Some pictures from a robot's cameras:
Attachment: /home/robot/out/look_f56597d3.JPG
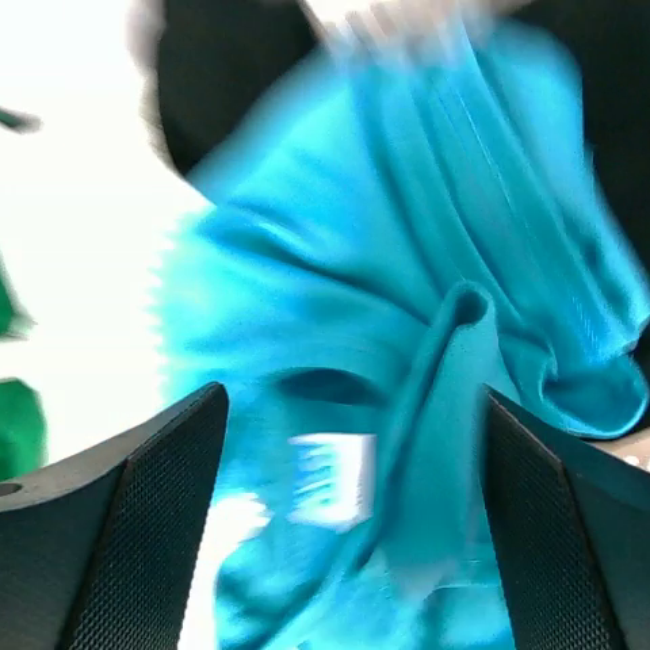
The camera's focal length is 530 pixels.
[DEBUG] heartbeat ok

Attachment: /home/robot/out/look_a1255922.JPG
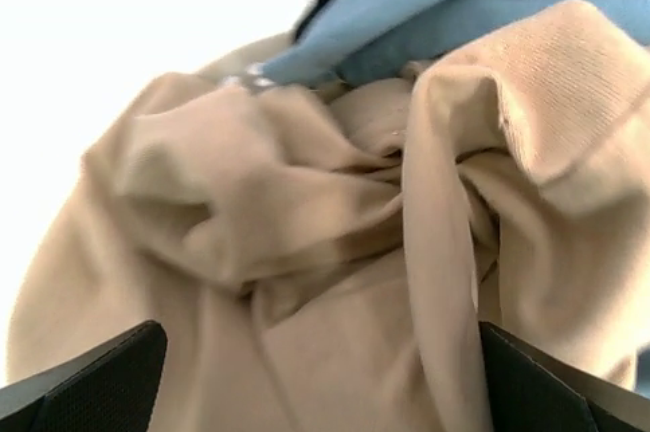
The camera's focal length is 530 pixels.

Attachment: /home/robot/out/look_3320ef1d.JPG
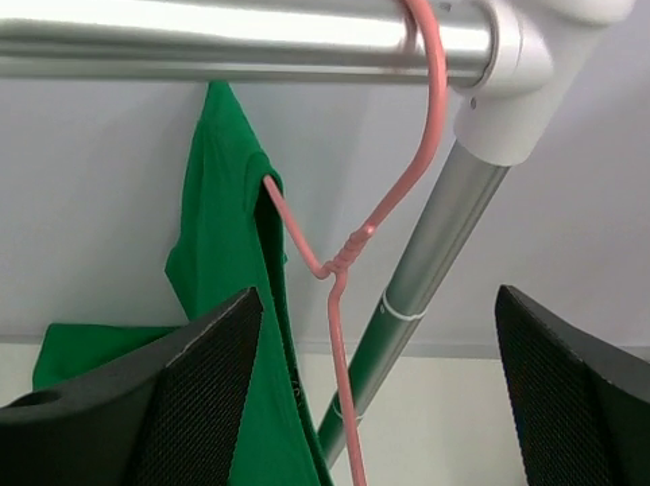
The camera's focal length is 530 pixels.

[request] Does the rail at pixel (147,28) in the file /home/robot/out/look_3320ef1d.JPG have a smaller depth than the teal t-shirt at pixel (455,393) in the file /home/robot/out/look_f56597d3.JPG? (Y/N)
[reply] Y
